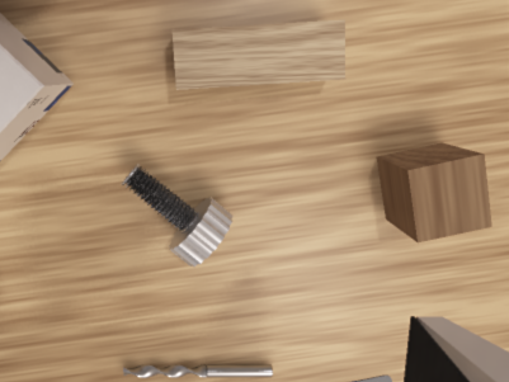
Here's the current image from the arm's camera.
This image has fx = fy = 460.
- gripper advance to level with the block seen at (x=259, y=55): 4 in
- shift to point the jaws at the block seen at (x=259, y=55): right 1 in / up 2 in
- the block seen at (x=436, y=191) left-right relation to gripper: right
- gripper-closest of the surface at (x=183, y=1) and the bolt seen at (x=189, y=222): the bolt seen at (x=189, y=222)
